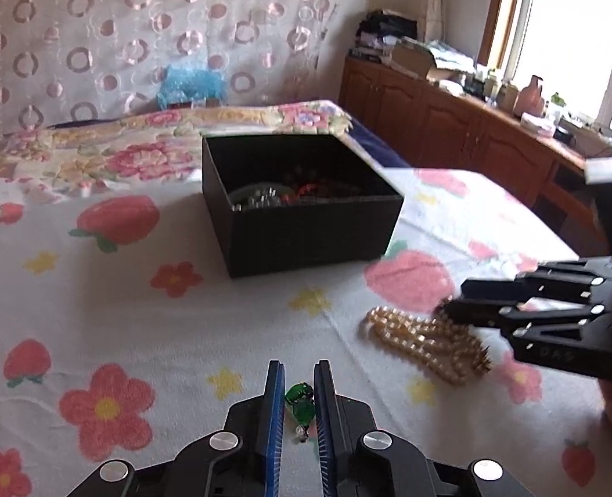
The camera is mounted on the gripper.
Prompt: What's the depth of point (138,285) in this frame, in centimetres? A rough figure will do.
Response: Estimated at 22 centimetres.

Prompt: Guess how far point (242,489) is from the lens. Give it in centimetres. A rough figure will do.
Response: It's roughly 6 centimetres from the lens.

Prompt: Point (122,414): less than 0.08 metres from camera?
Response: Nope

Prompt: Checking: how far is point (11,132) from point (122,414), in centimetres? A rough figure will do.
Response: My estimate is 217 centimetres.

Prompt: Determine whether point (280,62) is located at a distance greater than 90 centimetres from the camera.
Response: Yep

